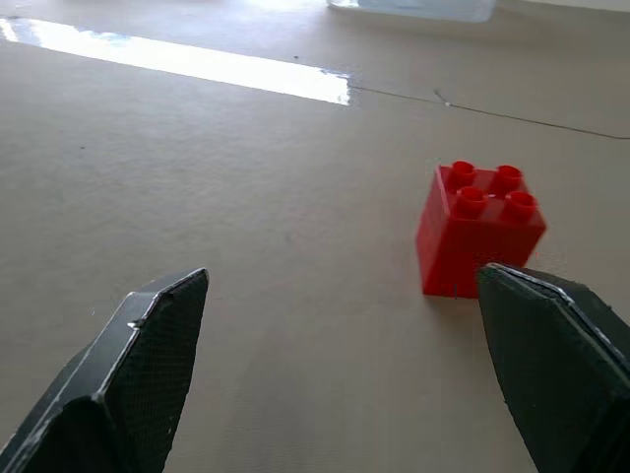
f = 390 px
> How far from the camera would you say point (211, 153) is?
8 inches
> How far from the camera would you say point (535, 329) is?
3 inches
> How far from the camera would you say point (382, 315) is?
5 inches
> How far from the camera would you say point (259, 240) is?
6 inches
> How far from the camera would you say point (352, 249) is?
6 inches
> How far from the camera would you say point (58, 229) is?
6 inches
